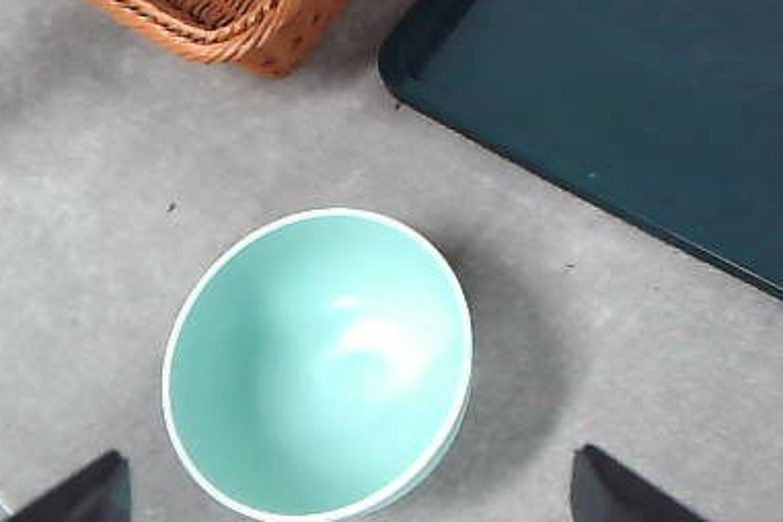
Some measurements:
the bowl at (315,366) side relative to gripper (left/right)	left
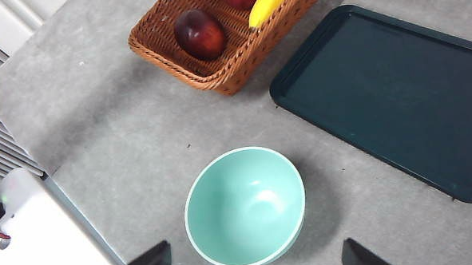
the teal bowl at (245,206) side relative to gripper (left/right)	left
